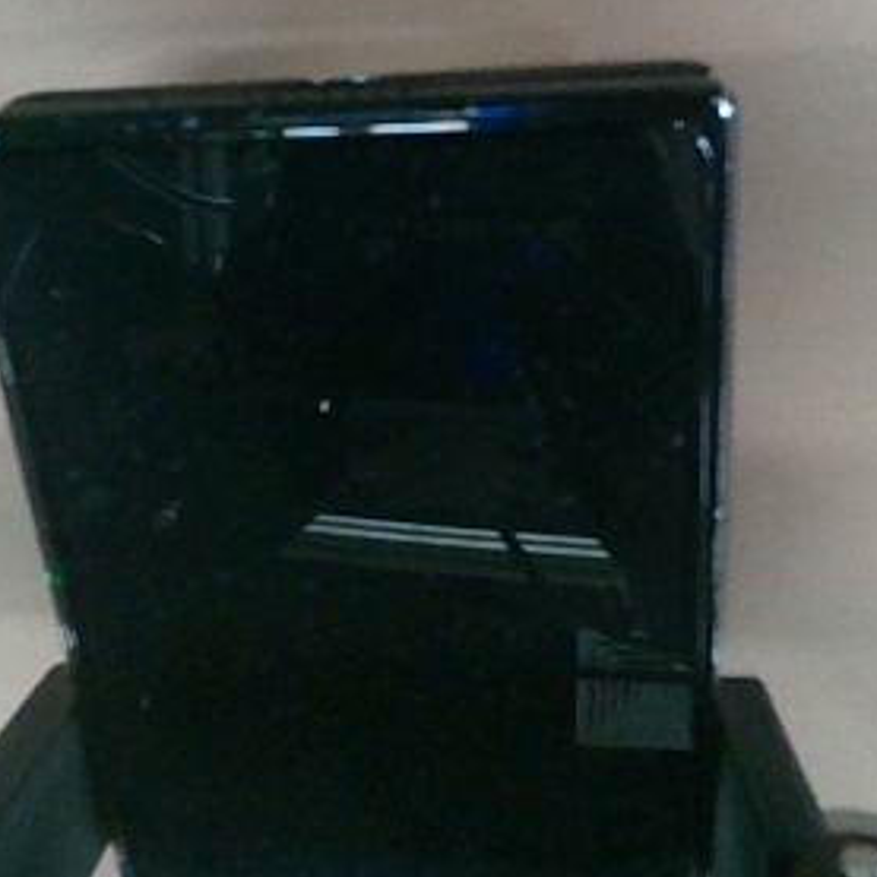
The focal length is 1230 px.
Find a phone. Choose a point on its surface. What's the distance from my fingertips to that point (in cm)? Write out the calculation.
Where the fingertips would meet: pixel (418, 720), depth ≈ 16.4 cm
Phone: pixel (359, 349), depth ≈ 12.1 cm
Ahead = object depth - fingertip depth = 12.1 - 16.4 = -4.3 cm
Right of the fingertips ≈ -0.3 cm
Down from the fingertips ≈ -5.2 cm
Straight-line distance = sqrt(ahead^2 + right^2 + down^2) = sqrt((-4.3)^2 + (-0.3)^2 + (-5.2)^2) = 6.8 cm
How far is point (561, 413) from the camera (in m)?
0.122
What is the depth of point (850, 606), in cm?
18.4
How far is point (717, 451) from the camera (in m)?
0.124
